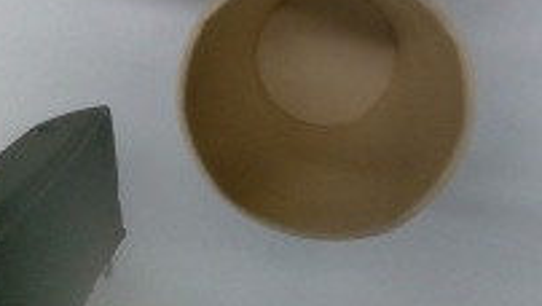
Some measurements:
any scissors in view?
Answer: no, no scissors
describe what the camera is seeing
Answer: A blurry view down into an empty tan cup on a pale surface, with a dark grey-green pointed shape at the left edge.
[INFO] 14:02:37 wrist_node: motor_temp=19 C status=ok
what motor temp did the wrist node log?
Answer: The wrist node logged a motor temp of 19 C.
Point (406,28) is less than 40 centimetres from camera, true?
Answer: yes
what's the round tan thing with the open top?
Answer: a paper cup
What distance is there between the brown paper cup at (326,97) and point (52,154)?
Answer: around 15.4 centimetres
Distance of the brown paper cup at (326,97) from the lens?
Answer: around 22.3 centimetres
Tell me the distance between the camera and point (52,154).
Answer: around 8.0 centimetres
